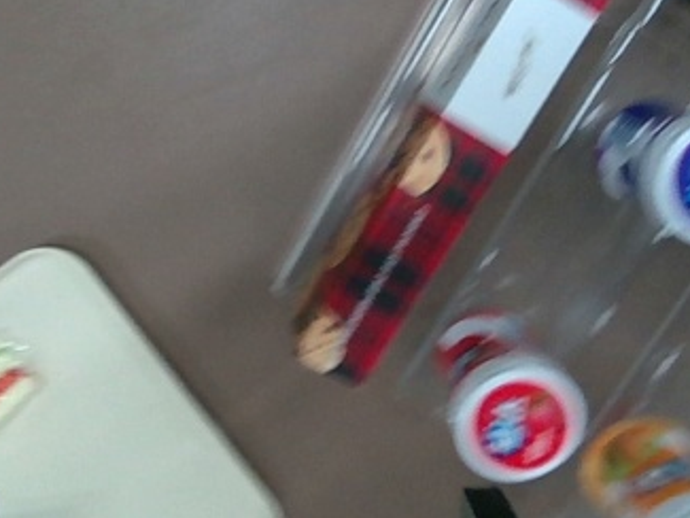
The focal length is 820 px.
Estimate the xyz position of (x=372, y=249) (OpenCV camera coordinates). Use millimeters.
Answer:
(13, -5, 411)

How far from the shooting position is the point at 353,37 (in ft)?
1.611

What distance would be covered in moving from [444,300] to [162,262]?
0.183 m

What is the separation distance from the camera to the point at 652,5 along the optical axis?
18.75 inches

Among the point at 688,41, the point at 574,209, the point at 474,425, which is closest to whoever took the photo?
the point at 474,425

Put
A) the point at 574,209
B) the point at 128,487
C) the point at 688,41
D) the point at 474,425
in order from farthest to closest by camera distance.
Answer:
1. the point at 128,487
2. the point at 574,209
3. the point at 688,41
4. the point at 474,425

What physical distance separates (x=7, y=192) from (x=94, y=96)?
0.281 feet

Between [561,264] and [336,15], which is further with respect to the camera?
[561,264]

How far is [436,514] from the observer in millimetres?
577

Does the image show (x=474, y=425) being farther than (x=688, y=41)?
No

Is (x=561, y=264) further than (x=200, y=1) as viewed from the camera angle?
Yes

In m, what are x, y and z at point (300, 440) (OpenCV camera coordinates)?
(-0.031, 0.123, 0.560)

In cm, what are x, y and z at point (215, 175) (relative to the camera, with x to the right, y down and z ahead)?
(-8.2, -5.3, 51.1)

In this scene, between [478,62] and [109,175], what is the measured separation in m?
0.248

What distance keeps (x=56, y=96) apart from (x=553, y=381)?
0.337m

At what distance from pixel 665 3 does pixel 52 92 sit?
370 millimetres

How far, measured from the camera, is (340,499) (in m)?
0.573

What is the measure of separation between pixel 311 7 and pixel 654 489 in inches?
12.51

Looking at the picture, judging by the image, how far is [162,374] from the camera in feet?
1.782

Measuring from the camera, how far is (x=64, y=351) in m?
0.537

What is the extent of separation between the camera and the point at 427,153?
1.310 feet

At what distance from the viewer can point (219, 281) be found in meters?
0.530

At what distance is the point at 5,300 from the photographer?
0.527 m
